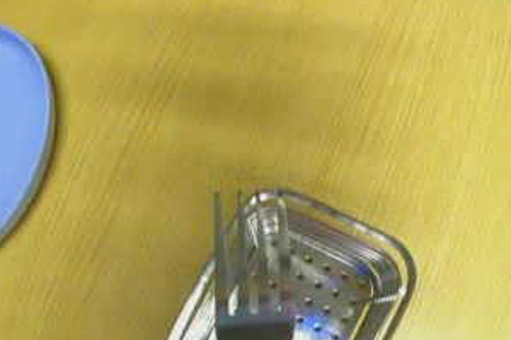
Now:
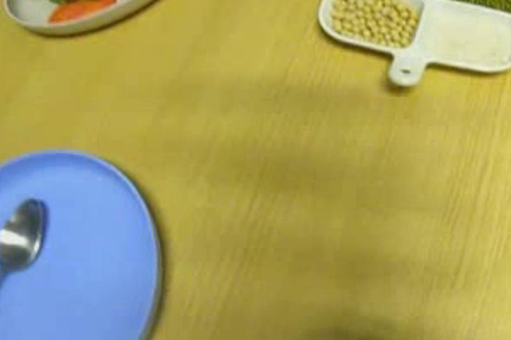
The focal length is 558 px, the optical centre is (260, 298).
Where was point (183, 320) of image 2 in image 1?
[72, 185]
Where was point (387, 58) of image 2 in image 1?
out of view
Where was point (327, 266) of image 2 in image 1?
[224, 131]
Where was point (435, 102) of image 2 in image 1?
out of view
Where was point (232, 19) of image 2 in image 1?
out of view
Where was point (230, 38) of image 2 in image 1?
out of view
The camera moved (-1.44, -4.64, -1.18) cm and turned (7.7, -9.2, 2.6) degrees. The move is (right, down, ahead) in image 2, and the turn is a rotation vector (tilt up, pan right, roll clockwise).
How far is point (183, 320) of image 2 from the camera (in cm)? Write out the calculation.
In image 1: (72, 185)
Lens distortion: too large to triangulate
Depth by eye ≈ 34.3 cm
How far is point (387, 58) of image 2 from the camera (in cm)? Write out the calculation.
In image 1: out of view, so can't triangulate
Depth by eye ≈ 36.5 cm
